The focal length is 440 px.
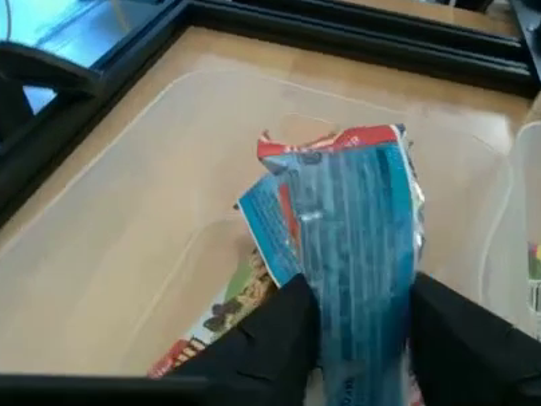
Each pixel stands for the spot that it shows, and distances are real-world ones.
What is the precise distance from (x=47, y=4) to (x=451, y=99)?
2.27m

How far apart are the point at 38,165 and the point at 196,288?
0.11 meters

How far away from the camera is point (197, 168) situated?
260 mm

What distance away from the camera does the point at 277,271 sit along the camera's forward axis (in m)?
0.17

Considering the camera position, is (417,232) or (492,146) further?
(492,146)

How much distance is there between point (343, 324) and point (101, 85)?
9.63 inches

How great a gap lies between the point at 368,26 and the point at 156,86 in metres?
0.20

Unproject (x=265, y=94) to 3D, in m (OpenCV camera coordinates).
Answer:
(-0.003, -0.079, 0.322)

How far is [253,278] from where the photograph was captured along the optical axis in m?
0.18

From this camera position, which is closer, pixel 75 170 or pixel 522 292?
pixel 522 292

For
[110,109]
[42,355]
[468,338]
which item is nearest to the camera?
[468,338]

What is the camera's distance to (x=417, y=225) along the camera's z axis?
91 millimetres

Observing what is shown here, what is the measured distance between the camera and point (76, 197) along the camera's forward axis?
0.24 m

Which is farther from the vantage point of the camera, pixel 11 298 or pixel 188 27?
pixel 188 27

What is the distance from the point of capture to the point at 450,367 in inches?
2.75

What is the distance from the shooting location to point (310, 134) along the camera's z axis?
0.29 metres

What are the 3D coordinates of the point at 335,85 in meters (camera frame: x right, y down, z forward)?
(0.052, -0.092, 0.341)

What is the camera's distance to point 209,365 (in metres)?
0.06

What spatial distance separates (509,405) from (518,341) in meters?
0.02

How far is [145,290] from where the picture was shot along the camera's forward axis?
0.660 feet

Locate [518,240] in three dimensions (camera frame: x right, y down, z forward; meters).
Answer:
(0.122, 0.018, 0.203)

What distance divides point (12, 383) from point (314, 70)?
0.34 meters

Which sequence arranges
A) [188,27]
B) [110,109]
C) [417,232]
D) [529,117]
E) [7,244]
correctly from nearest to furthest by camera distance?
[417,232]
[7,244]
[110,109]
[529,117]
[188,27]
